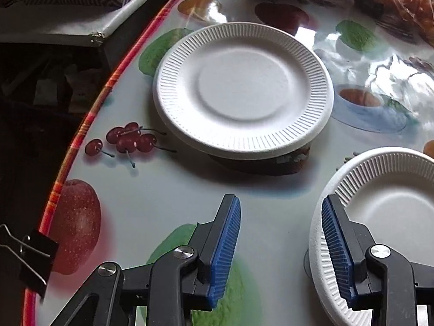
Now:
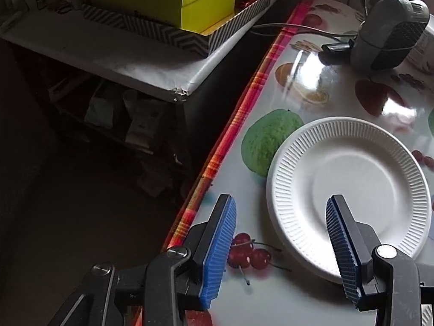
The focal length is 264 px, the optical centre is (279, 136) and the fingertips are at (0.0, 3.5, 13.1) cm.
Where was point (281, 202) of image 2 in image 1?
[166, 92]
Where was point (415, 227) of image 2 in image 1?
[313, 106]
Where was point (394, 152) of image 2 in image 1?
[288, 46]
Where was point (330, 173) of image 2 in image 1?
[219, 67]
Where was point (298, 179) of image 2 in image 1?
[185, 73]
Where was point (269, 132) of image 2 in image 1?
[164, 45]
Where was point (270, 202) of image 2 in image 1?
[156, 94]
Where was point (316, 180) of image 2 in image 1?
[203, 73]
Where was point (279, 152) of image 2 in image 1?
[167, 54]
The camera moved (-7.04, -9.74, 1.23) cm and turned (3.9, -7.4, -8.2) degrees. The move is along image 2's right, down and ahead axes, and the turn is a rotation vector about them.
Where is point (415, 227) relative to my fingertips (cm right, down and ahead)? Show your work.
Same point in image 1: (313, 106)
Lens distortion: too large to triangulate
Estimated depth ~ 23.2 cm
Right of the camera ~ 13.8 cm
Down from the camera ~ 9.2 cm
From the fingertips = (right, down, depth) - fingertips = (13.8, 9.2, 23.2) - (0.0, 3.5, 13.1) = (13.8, 5.7, 10.1) cm
Between the fingers? no
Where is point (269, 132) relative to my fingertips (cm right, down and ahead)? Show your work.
Same point in image 1: (164, 45)
Lens distortion: too large to triangulate
Estimated depth ~ 28.4 cm
Right of the camera = (x - centre x) * depth / focal length = (269 - 279) * 28.4 / 264 = -1.1 cm
Down from the camera = (y - centre y) * depth / focal length = (132 - 136) * 28.4 / 264 = -0.4 cm
From the fingertips = (right, down, depth) - fingertips = (-1.1, -0.4, 28.4) - (0.0, 3.5, 13.1) = (-1.1, -3.9, 15.3) cm
Between the fingers? no
